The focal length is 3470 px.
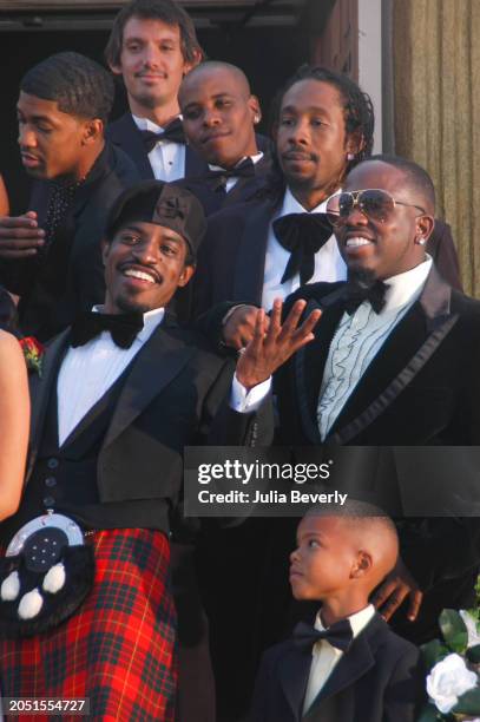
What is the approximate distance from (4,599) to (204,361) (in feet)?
2.99

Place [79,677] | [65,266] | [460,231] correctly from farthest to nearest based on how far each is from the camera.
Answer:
[460,231] > [65,266] > [79,677]

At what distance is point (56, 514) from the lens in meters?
8.72

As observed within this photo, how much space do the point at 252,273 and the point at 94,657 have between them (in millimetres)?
1867

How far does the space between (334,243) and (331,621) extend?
179 centimetres

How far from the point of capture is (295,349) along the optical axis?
8578 millimetres

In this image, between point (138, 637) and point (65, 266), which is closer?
point (138, 637)

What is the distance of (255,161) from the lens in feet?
36.7

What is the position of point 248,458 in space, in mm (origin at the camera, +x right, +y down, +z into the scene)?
(21, 248, 8828)

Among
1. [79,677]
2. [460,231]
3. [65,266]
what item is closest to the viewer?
[79,677]

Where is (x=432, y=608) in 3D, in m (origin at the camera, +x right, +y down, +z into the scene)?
(0.49, 0.63, 8.84)

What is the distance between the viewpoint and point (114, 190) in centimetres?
1023

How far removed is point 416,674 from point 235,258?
2.05m

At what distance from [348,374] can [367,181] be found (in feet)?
1.80

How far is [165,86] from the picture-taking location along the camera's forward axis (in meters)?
11.8

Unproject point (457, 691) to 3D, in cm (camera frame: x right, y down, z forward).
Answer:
(51, 78, 820)

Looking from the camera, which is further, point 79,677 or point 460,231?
point 460,231

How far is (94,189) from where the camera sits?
33.5 feet

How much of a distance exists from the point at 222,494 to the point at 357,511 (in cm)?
38

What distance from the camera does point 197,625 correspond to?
29.6 feet

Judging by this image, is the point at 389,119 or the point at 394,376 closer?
the point at 394,376

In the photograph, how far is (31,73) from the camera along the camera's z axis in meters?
10.1

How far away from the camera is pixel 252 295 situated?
390 inches
